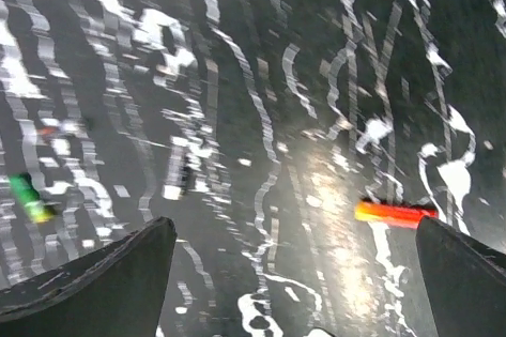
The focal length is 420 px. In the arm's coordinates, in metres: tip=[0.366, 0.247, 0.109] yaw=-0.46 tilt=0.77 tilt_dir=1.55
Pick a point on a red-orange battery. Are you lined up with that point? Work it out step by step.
Red-orange battery: pixel (367, 212)
Where the gripper would land if it went straight down: (363, 181)
Offset right in the image ≈ 0.004 m
Offset up in the image ≈ -0.016 m
Image right, in the arm's axes = (cos(yaw), sin(yaw)) = (cos(-0.46), sin(-0.46)) = (0.896, -0.444)
Image up, in the arm's axes = (-sin(yaw), cos(yaw)) = (0.444, 0.896)
Move = offset right * image right + offset up * image up = 0.004 * (0.896, -0.444) + (-0.016) * (0.444, 0.896) = (-0.004, -0.016) m
Goal = tip + move = (0.366, 0.247) + (-0.004, -0.016) = (0.362, 0.231) m
Distance to move = sqrt((-0.004)^2 + (-0.016)^2) = 0.016 m
Lined up (within 0.02 m)? 0.016 < 0.02, so yes
